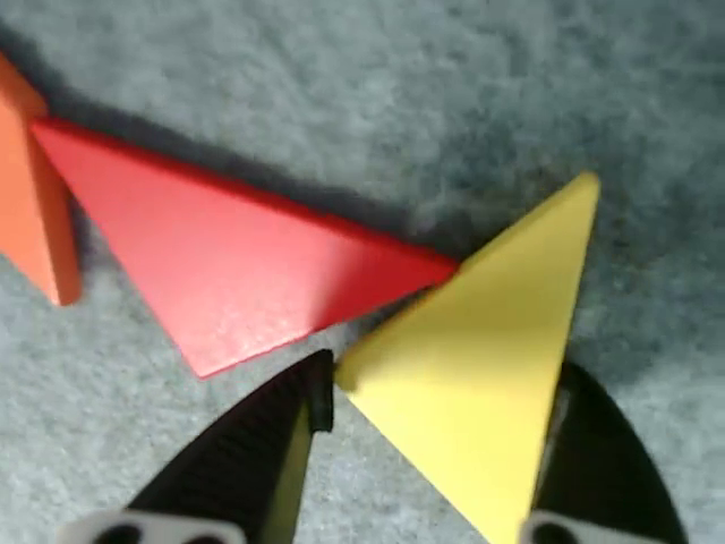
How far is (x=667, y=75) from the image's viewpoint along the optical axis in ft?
0.30

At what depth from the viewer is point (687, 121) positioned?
0.313ft

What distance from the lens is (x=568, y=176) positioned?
0.337 feet

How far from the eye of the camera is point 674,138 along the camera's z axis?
0.317 ft

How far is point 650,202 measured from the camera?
102mm

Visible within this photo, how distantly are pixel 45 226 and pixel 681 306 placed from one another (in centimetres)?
14.2

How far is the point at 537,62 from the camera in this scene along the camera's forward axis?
0.10m

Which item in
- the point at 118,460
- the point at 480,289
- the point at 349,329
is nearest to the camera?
the point at 480,289

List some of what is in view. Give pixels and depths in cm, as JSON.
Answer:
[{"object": "red triangle", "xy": [227, 272], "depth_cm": 11.4}, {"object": "yellow triangle", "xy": [488, 329], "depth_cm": 10.4}]

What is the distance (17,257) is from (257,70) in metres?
0.07

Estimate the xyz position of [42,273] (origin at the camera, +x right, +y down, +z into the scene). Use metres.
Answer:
(-0.080, 0.000, 0.123)

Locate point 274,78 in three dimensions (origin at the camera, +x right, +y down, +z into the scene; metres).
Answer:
(-0.021, -0.040, 0.105)

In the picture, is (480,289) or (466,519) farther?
(466,519)

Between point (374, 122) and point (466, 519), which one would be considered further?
point (466, 519)

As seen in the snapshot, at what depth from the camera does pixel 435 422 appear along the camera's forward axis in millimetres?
115

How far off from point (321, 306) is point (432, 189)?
0.115 ft

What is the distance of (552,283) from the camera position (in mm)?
97
